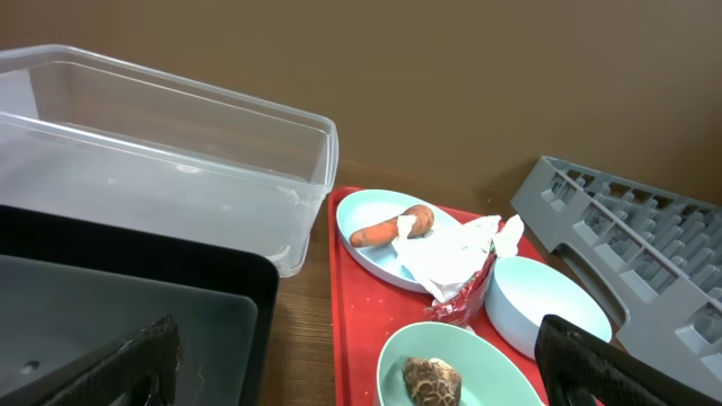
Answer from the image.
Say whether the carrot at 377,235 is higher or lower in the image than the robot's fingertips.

The carrot at 377,235 is higher in the image.

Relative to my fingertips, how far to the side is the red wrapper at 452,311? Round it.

It's 8 centimeters right.

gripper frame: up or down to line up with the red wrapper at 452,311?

Move down.

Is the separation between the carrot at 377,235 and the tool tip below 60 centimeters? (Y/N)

Y

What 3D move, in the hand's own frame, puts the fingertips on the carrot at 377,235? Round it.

It's 2 centimeters right, 13 centimeters down and 26 centimeters forward in the gripper's frame.

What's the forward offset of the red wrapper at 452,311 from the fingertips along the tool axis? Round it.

17 centimeters ahead.

